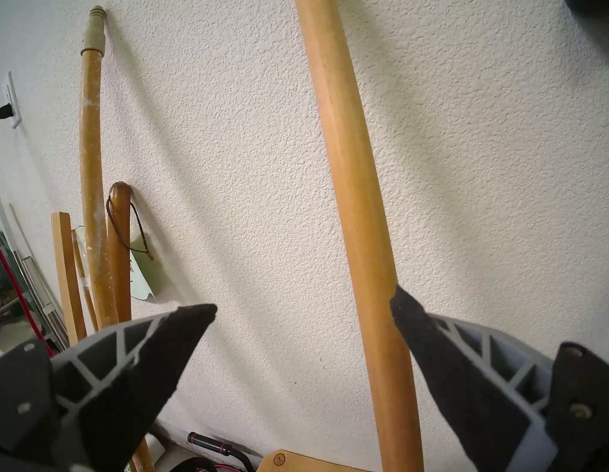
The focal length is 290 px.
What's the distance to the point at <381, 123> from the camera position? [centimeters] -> 24.8 cm
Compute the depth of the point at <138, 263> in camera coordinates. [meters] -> 0.484 m
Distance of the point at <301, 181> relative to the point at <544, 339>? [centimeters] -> 31.2 cm
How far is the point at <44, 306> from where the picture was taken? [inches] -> 30.8 in
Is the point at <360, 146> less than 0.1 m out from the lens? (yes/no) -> no
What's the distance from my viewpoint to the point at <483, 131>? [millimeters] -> 220 mm
